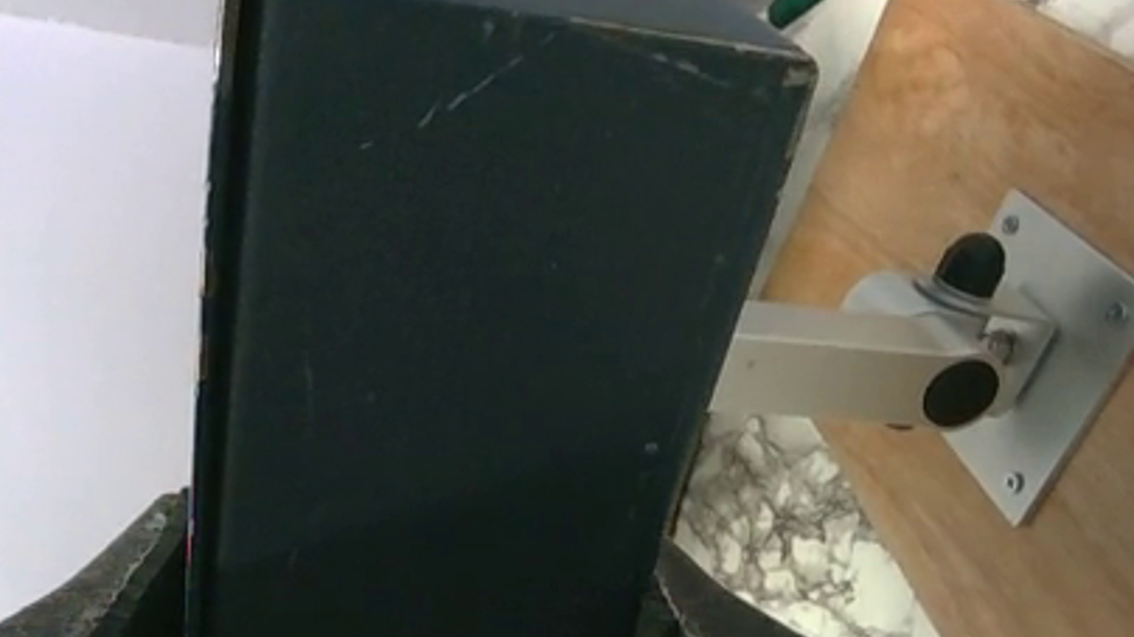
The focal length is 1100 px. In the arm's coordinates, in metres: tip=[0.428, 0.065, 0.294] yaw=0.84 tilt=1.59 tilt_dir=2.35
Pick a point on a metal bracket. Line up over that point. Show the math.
Metal bracket: pixel (1101, 307)
Spot straight below the gripper: right of the image
Gap right in the image ≈ -0.074 m
Gap up in the image ≈ 0.198 m
Image right, in the arm's axes = (cos(yaw), sin(yaw)) = (cos(0.84), sin(0.84)) = (0.667, 0.745)
Image up, in the arm's axes = (-sin(yaw), cos(yaw)) = (-0.745, 0.667)
Move = gap right × image right + gap up × image up = -0.074 × (0.667, 0.745) + 0.198 × (-0.745, 0.667) = (-0.197, 0.077) m
Target = tip + move = (0.428, 0.065) + (-0.197, 0.077) = (0.231, 0.142) m
Length of the move = √((-0.197)² + 0.077²) = 0.212 m
Lined up to begin with (within 0.02 m)? 0.212 ≥ 0.02, so no
